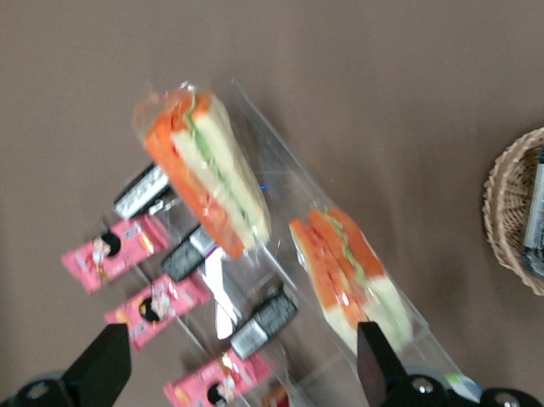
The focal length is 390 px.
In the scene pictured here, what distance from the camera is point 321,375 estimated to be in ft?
1.67

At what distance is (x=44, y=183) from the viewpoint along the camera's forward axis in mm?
502

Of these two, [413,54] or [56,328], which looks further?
[56,328]

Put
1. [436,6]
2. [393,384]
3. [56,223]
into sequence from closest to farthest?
[393,384] < [436,6] < [56,223]

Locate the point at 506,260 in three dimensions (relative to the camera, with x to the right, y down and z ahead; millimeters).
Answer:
(278, 67, 461)

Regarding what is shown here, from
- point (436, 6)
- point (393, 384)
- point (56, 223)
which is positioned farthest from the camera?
point (56, 223)

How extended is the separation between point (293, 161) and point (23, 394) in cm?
41.9

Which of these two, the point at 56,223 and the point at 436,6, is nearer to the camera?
the point at 436,6

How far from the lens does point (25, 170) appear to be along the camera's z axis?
0.50 meters

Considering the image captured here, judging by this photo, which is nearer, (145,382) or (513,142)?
(513,142)

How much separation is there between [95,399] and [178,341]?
42.3 centimetres

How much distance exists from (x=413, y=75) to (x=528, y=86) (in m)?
0.14

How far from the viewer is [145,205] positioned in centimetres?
36.0

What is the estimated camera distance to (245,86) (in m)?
0.49

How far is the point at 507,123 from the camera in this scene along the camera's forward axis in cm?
48.4

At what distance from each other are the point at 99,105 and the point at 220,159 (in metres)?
0.31

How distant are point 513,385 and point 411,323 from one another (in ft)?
1.05

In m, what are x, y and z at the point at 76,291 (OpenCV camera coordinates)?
(-0.257, 0.116, 0.512)

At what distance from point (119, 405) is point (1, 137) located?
0.39 metres

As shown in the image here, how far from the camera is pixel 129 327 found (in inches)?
17.51

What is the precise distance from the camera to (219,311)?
507 millimetres

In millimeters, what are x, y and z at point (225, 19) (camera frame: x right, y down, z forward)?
(-58, -232, 481)

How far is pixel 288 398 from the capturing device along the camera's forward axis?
1.453 ft
